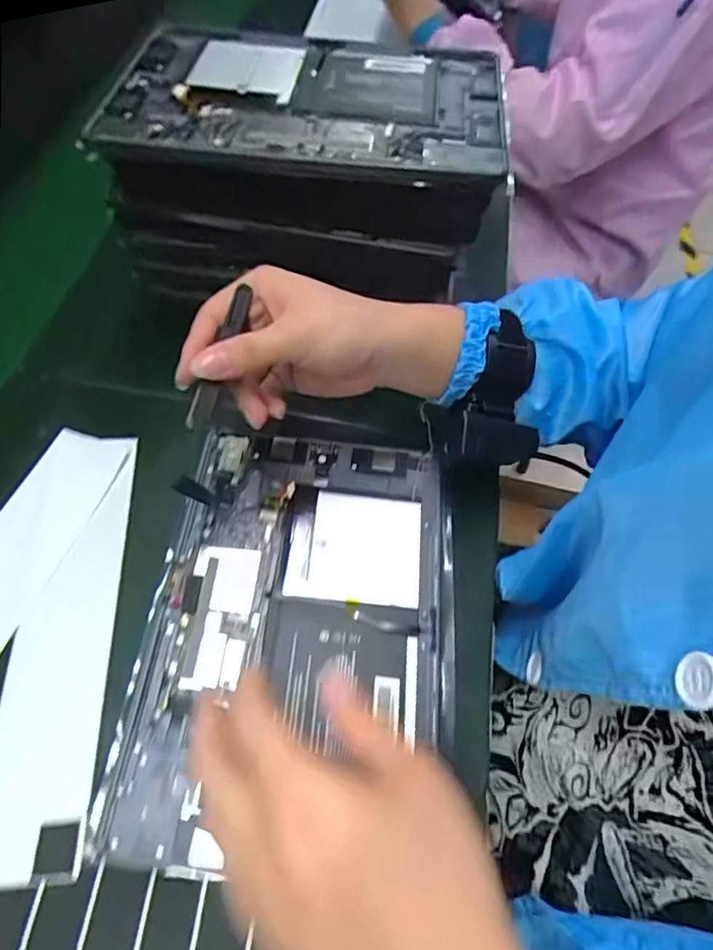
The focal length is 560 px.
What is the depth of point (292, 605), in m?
0.328
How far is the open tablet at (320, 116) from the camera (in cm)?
36.6
